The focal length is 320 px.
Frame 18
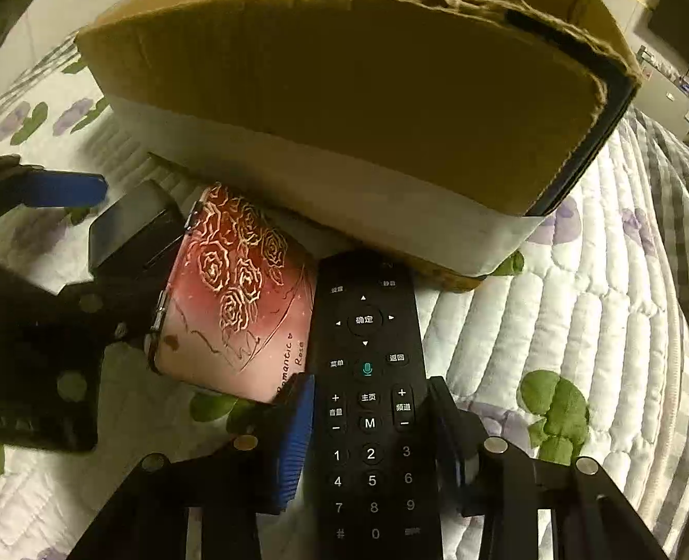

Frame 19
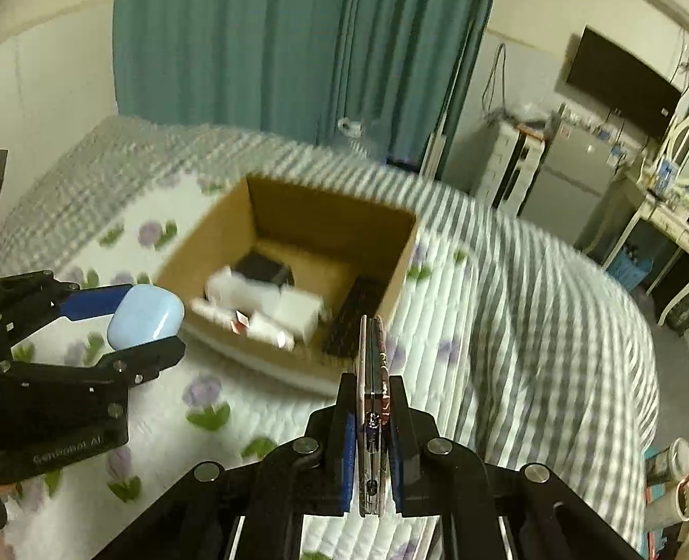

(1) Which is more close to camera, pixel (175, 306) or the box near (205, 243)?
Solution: pixel (175, 306)
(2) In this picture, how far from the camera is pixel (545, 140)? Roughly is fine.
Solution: 131 centimeters
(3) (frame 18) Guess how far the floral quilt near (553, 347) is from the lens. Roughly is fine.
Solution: 10 centimeters
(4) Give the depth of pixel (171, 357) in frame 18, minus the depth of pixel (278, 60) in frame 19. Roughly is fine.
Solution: -129 centimeters
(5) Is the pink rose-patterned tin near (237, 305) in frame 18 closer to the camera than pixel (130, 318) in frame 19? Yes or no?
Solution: yes
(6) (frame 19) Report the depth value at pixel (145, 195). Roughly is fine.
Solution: 45 centimeters
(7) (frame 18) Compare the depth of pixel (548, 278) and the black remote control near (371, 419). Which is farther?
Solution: pixel (548, 278)
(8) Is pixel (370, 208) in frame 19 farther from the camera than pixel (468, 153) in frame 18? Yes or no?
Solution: yes
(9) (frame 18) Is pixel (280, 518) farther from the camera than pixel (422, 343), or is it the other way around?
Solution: pixel (422, 343)
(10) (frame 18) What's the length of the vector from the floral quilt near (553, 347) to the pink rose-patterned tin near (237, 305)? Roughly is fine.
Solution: 12 centimeters
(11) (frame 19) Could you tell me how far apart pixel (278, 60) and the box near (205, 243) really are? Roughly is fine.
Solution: 153 centimeters
